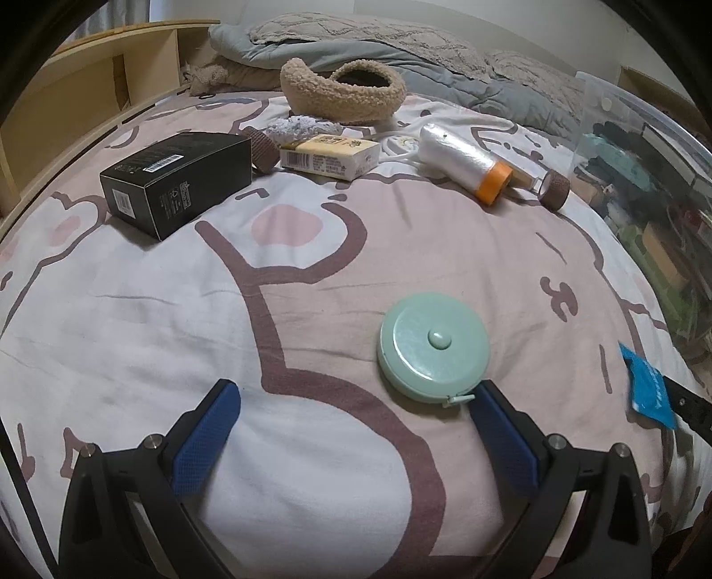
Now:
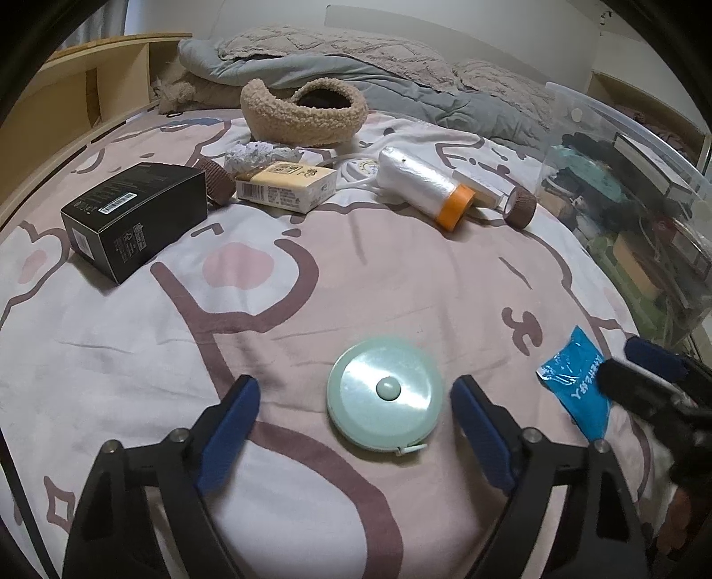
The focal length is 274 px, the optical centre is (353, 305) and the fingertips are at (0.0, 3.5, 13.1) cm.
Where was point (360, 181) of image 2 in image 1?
[401, 155]
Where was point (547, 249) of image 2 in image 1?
[580, 232]
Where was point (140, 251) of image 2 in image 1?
[184, 209]
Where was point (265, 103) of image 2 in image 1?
[307, 80]
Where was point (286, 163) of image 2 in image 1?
[330, 135]
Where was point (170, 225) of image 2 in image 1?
[215, 188]
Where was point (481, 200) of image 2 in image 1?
[518, 178]
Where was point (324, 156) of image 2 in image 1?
[364, 133]
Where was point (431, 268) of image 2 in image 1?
[473, 236]
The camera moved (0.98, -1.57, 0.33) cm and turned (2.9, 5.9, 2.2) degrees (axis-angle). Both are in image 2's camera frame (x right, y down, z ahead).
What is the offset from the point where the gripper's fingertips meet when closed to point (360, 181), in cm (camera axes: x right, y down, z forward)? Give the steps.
Same point in image 1: (401, 155)
Lens distortion: too large to triangulate
Depth ≈ 23.9 cm
Right of the camera ≈ 0.7 cm
Down from the camera ≈ -11.7 cm
From the fingertips = (right, down, depth) − fingertips = (0.7, -11.7, 23.9) − (0.0, 3.5, 13.1) = (0.7, -15.2, 10.8) cm
Is that point where the fingertips would close? no
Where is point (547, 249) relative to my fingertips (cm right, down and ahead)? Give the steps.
Same point in image 1: (580, 232)
Lens distortion: too large to triangulate
Depth ≈ 23.4 cm
Right of the camera ≈ 20.7 cm
Down from the camera ≈ -6.0 cm
From the fingertips = (right, down, depth) − fingertips = (20.7, -6.0, 23.4) − (0.0, 3.5, 13.1) = (20.7, -9.5, 10.3) cm
Is that point where the fingertips would close? no
